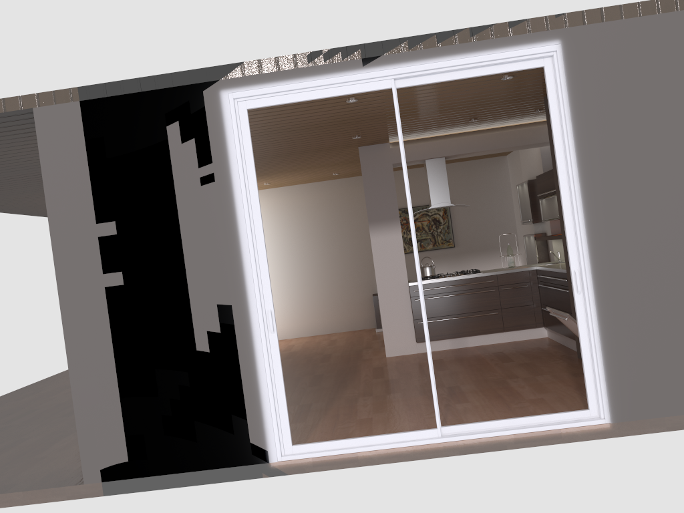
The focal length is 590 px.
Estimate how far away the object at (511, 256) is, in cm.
775.8
